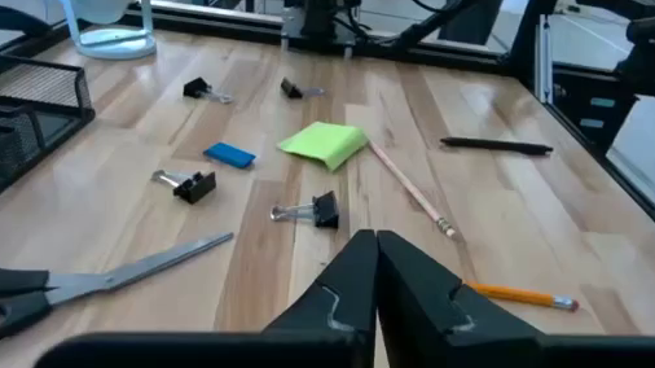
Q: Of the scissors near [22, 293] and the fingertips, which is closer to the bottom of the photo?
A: The scissors near [22, 293]
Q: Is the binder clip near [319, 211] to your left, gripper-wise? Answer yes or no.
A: Yes
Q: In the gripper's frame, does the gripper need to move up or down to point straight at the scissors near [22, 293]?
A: Down
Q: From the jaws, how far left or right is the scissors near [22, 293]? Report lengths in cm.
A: Left: 20.8 cm
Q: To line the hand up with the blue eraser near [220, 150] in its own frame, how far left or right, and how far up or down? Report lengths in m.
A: Left: 0.135 m, down: 0.061 m
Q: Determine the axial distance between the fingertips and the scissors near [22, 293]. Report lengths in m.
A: 0.116 m
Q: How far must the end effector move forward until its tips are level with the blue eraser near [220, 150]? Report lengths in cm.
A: 30.2 cm
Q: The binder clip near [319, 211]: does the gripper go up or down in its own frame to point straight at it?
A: Down
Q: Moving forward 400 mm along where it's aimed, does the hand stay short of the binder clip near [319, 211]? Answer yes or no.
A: No
